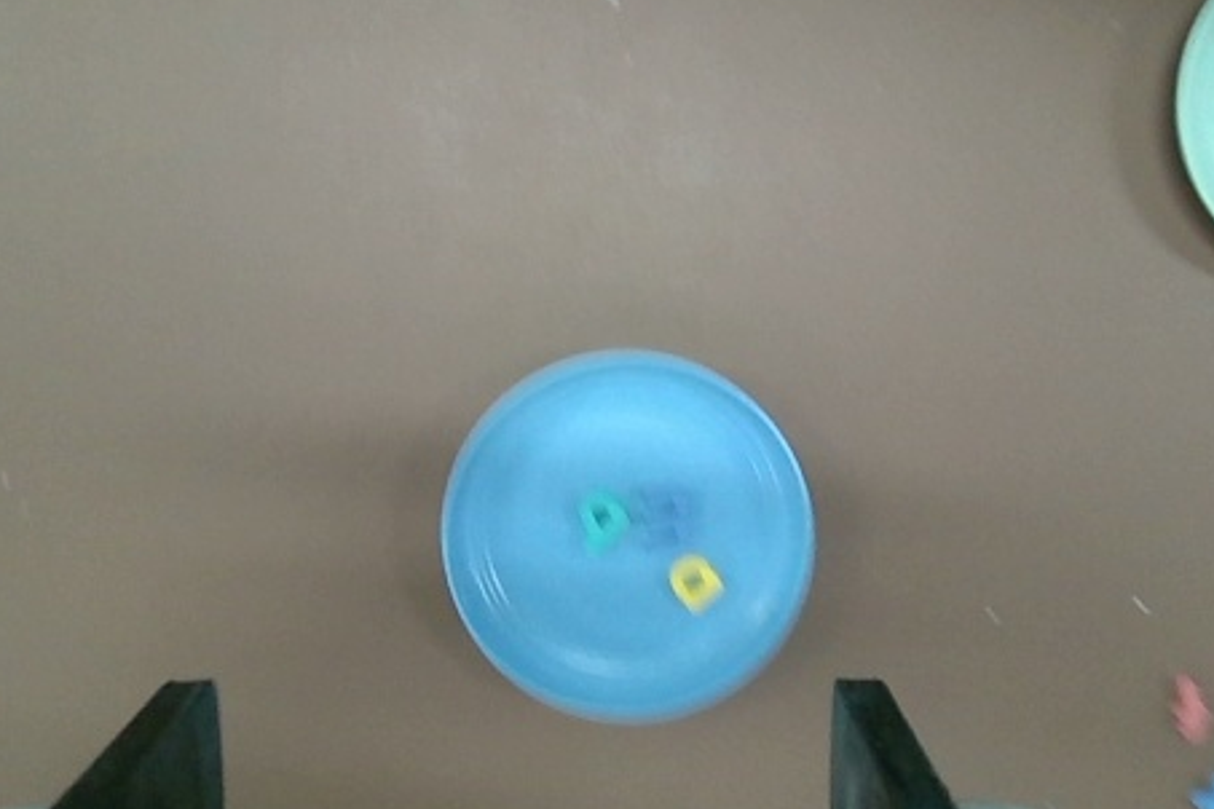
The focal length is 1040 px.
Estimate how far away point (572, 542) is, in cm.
56.7
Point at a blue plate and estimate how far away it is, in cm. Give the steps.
Location: (625, 502)
Edges: (443, 537), (813, 537)
Apparent size = 813 - 443 = 370 px
Actual size ≈ 19.7 cm
Depth = focal length · actual size / apparent size = 1040 · 19.7 / 370 = 55.4 cm
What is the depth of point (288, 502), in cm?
57.3
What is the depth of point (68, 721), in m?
0.574
